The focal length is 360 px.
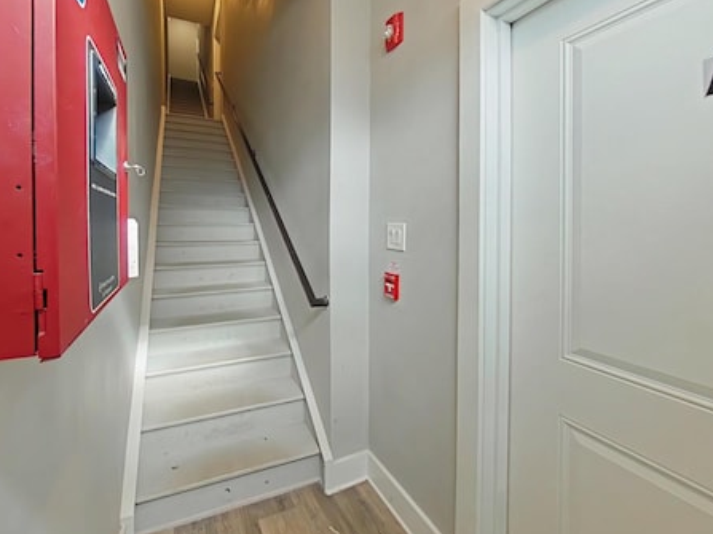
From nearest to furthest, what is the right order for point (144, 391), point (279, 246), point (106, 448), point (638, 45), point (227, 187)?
point (638, 45)
point (106, 448)
point (144, 391)
point (279, 246)
point (227, 187)

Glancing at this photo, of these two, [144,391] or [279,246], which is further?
[279,246]

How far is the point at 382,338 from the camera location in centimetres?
178

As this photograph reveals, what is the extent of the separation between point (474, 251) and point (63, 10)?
1.16 metres

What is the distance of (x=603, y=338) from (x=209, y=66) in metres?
6.57

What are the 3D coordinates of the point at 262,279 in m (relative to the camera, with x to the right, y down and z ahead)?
(-0.72, 0.07, 2.61)

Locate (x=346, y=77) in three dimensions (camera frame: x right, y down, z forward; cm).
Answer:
(-6, -91, 163)

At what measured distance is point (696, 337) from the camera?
907 millimetres

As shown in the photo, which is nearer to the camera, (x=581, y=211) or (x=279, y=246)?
(x=581, y=211)

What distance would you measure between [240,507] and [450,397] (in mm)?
1061

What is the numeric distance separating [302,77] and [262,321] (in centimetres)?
151

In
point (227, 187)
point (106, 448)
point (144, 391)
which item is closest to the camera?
point (106, 448)

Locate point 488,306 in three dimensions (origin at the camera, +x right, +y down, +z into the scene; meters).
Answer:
(0.40, 0.11, 1.26)

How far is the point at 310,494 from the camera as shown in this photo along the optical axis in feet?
5.88

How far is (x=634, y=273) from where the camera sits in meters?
0.98

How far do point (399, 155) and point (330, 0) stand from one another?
823mm

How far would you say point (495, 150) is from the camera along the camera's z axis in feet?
3.89

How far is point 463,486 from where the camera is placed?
4.53 ft

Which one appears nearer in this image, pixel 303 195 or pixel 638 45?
pixel 638 45

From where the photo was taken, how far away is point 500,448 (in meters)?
1.32

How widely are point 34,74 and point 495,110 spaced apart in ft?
3.91

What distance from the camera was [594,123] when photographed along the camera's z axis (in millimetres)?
1000

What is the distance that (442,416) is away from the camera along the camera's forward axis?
1.48m
